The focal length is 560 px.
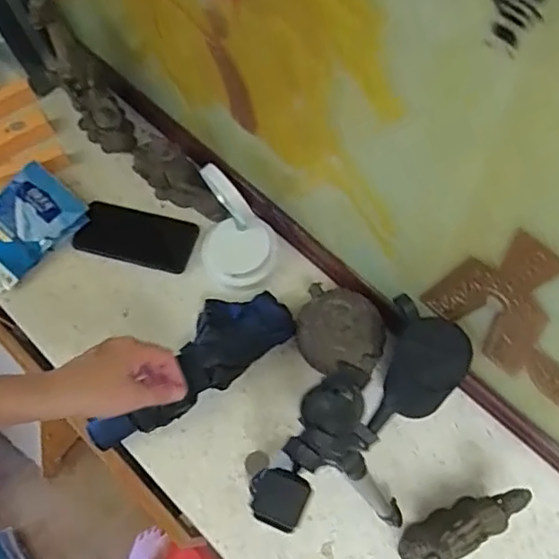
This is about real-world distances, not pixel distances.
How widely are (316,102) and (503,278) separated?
22.0 centimetres

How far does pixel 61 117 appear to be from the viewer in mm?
876

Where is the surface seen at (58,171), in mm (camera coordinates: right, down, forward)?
(-315, -153, 847)

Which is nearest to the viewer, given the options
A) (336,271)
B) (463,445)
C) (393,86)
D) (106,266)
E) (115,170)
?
(393,86)

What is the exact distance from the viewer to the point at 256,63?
20.51 inches

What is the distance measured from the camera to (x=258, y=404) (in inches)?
26.78

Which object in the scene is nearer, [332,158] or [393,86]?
[393,86]

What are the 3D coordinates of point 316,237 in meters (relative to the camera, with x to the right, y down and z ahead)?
(0.048, -0.053, 0.722)

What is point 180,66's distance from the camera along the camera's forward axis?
0.712 m

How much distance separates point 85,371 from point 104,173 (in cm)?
45.6

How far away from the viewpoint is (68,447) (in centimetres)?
166.2

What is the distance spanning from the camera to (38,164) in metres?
0.820

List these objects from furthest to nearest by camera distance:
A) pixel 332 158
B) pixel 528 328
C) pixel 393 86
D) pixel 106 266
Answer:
pixel 106 266 → pixel 332 158 → pixel 528 328 → pixel 393 86

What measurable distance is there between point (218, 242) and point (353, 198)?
0.266 metres

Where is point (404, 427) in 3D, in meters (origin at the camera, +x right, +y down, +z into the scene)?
(0.149, 0.177, 0.655)

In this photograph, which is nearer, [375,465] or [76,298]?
[375,465]

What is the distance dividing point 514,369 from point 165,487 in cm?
41.5

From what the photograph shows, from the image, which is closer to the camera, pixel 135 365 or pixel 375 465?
pixel 135 365

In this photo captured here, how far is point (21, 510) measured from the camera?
1.603 meters

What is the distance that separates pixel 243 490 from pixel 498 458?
0.978 ft

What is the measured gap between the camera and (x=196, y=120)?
77.9 centimetres

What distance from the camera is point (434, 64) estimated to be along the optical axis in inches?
13.80

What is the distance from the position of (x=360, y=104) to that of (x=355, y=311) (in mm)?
246
